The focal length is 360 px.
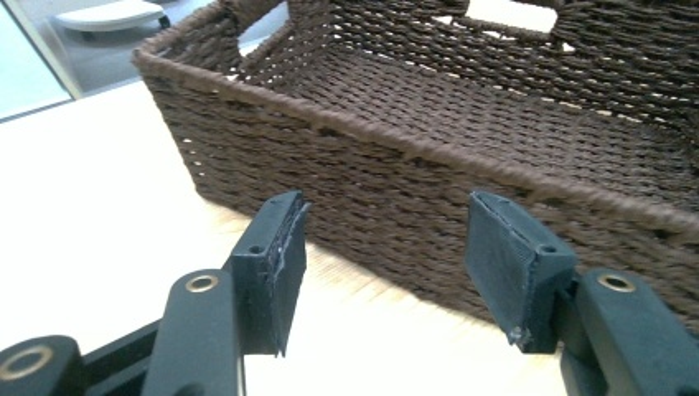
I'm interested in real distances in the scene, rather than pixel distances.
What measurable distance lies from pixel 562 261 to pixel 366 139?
11.9 centimetres

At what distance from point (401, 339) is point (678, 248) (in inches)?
5.63

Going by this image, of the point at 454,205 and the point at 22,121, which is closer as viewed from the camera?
the point at 454,205

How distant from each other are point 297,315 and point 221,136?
0.124m

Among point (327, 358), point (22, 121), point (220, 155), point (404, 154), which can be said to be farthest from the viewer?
point (22, 121)

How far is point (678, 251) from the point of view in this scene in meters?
0.150

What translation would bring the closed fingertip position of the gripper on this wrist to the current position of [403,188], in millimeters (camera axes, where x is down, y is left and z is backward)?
(-12, -18, -73)

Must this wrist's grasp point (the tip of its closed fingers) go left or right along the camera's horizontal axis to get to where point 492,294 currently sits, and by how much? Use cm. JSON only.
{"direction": "right", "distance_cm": 2.5}

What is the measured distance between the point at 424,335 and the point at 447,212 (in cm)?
8.7

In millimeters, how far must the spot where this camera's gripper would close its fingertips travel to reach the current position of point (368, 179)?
82

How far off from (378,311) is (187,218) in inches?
6.31

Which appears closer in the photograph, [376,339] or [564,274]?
[564,274]

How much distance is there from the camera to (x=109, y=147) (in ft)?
1.061

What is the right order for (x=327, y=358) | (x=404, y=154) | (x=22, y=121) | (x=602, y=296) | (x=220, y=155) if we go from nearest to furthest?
(x=602, y=296) → (x=404, y=154) → (x=327, y=358) → (x=220, y=155) → (x=22, y=121)

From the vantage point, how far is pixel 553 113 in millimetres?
351

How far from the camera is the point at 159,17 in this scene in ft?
5.353

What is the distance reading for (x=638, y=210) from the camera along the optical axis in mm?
146

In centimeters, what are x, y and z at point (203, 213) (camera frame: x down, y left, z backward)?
(1.2, 11.4, -27.7)

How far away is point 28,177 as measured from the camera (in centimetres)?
29.8

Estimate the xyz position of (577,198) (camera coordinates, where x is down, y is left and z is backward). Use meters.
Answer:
(0.000, -0.097, -0.152)

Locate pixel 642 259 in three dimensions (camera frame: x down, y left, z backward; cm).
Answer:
(2.7, -13.0, -15.8)

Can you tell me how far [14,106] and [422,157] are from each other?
155.0 cm

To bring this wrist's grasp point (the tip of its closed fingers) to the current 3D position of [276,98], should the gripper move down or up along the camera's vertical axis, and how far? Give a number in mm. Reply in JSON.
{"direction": "up", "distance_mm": 60}

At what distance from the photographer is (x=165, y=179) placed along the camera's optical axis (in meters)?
0.300

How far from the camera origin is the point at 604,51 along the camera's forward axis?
330 millimetres

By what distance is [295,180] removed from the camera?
222 mm
